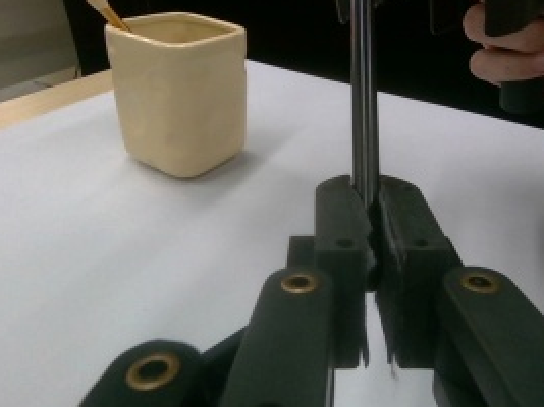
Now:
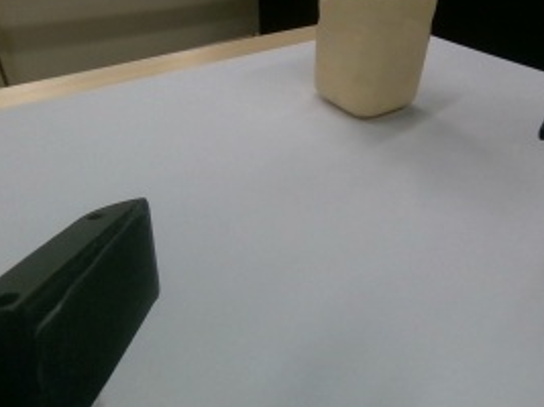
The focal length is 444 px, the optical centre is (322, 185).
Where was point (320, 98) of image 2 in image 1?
[135, 162]
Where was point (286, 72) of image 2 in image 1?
[91, 131]
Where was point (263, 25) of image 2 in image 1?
[83, 61]
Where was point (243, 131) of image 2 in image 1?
[32, 225]
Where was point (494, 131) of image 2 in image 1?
[331, 168]
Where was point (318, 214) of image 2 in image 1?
[135, 329]
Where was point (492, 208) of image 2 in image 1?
hidden
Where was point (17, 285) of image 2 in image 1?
on the gripper
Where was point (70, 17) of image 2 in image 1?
out of view
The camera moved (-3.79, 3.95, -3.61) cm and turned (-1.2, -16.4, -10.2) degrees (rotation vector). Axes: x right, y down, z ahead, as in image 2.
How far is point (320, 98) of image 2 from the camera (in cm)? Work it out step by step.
Match in image 1: (135, 162)
Lens distortion: small
Corrected for the turn = (135, 162) rotated by (1.2, 16.4, 10.2) degrees = (278, 135)
Disparity in x = 278 − 320 = -42 px
Pixels from centre = 278 − 322 = -44 px
Depth = (focal length × move right − pixels from centre × move ahead) / disparity = (444 × (-3.79) − (-44) × (-3.61)) / (-42) = (-1682.76 − 158.84) / (-42) = -1841.6 / (-42) = 43.8 cm
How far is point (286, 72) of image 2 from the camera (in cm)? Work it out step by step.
Match in image 1: (91, 131)
Lens distortion: small
Corrected for the turn = (91, 131) rotated by (1.2, 16.4, 10.2) degrees = (246, 101)
Disparity in x = 246 − 286 = -40 px
Pixels from centre = 246 − 322 = -76 px
Depth = (focal length × move right − pixels from centre × move ahead) / disparity = (444 × (-3.79) − (-76) × (-3.61)) / (-40) = (-1682.76 − 274.36) / (-40) = -1957.12 / (-40) = 48.9 cm
